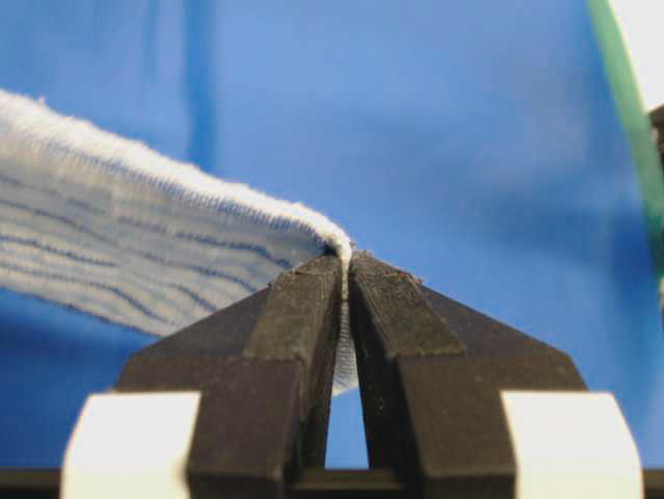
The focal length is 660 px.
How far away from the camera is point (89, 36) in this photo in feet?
1.069

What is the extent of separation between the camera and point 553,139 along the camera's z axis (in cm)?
38.2

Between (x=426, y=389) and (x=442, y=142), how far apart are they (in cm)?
30.4

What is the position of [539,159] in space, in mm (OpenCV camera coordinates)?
(118, -51, 377)

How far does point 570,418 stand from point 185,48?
0.312 m

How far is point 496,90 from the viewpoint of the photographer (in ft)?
1.255

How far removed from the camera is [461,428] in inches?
2.66

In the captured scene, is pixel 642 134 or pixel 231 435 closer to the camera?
pixel 231 435

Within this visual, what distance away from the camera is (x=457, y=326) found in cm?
9.3

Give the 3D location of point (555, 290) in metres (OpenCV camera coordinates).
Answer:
(0.119, 0.022, 0.355)

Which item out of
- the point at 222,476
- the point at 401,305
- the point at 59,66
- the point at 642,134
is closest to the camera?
the point at 222,476

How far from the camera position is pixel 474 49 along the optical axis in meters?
0.387

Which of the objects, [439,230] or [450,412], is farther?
[439,230]

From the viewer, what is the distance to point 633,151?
393mm

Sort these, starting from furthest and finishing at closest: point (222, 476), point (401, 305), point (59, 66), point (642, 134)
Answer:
point (642, 134) → point (59, 66) → point (401, 305) → point (222, 476)

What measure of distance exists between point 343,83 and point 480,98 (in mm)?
81

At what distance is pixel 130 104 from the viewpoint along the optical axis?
32.1cm

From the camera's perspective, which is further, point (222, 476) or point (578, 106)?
point (578, 106)

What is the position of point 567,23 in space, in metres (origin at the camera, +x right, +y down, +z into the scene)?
(0.145, -0.139, 0.407)

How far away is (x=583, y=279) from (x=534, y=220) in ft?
0.134

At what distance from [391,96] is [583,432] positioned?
12.39 inches

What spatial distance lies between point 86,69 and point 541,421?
30.8 centimetres

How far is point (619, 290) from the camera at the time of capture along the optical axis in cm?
36.5
